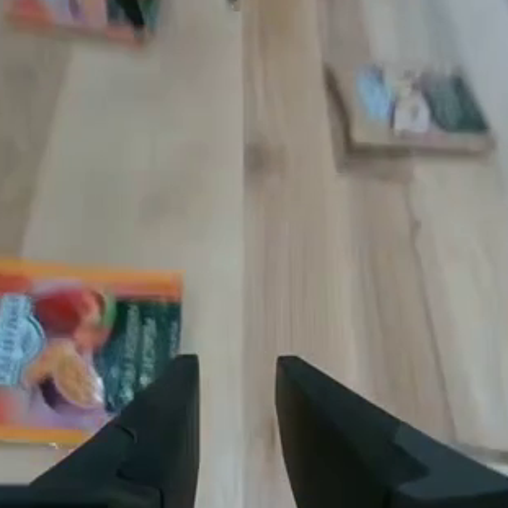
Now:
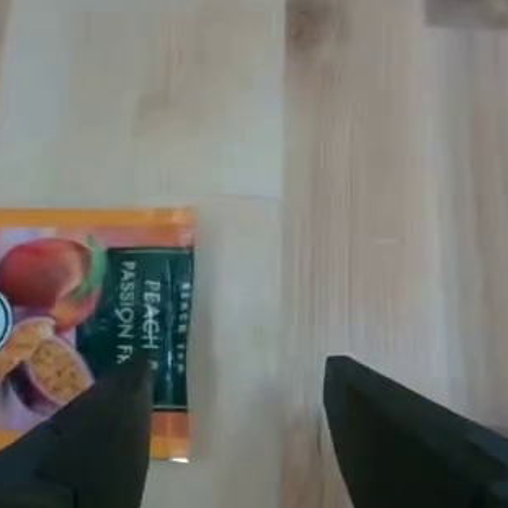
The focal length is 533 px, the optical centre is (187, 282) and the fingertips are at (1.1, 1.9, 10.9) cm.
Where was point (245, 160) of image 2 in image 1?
[217, 246]
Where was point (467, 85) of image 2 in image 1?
[365, 212]
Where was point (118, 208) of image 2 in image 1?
[125, 270]
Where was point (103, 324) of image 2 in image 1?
[113, 348]
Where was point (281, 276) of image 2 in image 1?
[243, 324]
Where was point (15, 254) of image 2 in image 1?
[48, 294]
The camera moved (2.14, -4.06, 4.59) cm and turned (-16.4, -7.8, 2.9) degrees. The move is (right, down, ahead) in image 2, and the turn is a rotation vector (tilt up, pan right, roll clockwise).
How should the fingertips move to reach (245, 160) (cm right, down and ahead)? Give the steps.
In image 1: (217, 246)
Lens distortion: small
Corrected for the turn = (217, 246) rotated by (16.4, 7.8, -2.9) degrees = (290, 79)
Disparity in y = 79 − 160 = -81 px
Pixels from centre = 79 − 282 = -203 px
Depth = (focal length × move down − pixels from centre × move ahead) ÷ disparity = (533 × (-4.06) − (-203) × 4.59) ÷ (-81) = (-2163.98 − (-931.77)) ÷ (-81) = -1232.21 ÷ (-81) = 15.2 cm
Right of the camera = (x − centre x) × depth ÷ focal length = (245 − 187) × 15.2 ÷ 533 = 1.7 cm
Down from the camera = (y − centre y) × depth ÷ focal length = (160 − 282) × 15.2 ÷ 533 = -3.5 cm
Offset = (right, down, depth) − fingertips = (1.7, -3.5, 15.2) − (1.1, 1.9, 10.9) = (0.6, -5.4, 4.3) cm
Between the fingers? no
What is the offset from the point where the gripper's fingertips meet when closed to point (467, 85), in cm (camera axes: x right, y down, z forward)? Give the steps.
In image 1: (365, 212)
Lens distortion: small
Corrected for the turn = (365, 212) rotated by (16.4, 7.8, -2.9) degrees = (463, 23)
Disparity in y = 23 − 85 = -62 px
Pixels from centre = 23 − 282 = -259 px
Depth = (focal length × move down − pixels from centre × move ahead) ÷ disparity = (533 × (-4.06) − (-259) × 4.59) ÷ (-62) = (-2163.98 − (-1188.81)) ÷ (-62) = -975.17 ÷ (-62) = 15.7 cm
Right of the camera = (x − centre x) × depth ÷ focal length = (467 − 187) × 15.7 ÷ 533 = 8.2 cm
Down from the camera = (y − centre y) × depth ÷ focal length = (85 − 282) × 15.7 ÷ 533 = -5.8 cm
Offset = (right, down, depth) − fingertips = (8.2, -5.8, 15.7) − (1.1, 1.9, 10.9) = (7.1, -7.7, 4.8) cm
Between the fingers? no
